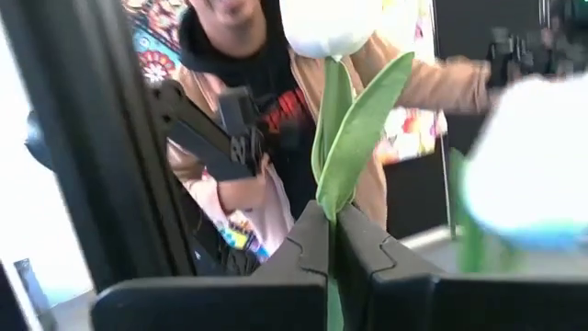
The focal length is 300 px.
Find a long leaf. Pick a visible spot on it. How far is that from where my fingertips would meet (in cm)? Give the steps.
Where the fingertips would meet: pixel (321, 215), depth: about 10.9 cm
Long leaf: pixel (358, 137), depth: about 9.7 cm
Forward = object depth - fingertip depth = 9.7 - 10.9 = -1.2 cm
Right of the fingertips: about 1.1 cm
Down from the fingertips: about -2.7 cm
Total distance = sqrt(forward^2 + right^2 + down^2) = sqrt((-1.2)^2 + 1.1^2 + (-2.7)^2) = 3.2 cm
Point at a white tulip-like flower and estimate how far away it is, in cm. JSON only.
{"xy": [329, 26], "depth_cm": 9.9}
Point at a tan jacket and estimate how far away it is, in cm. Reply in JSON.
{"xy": [446, 85], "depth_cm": 62.6}
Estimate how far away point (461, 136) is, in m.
2.032
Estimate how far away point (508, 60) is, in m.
0.519
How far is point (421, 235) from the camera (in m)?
2.118
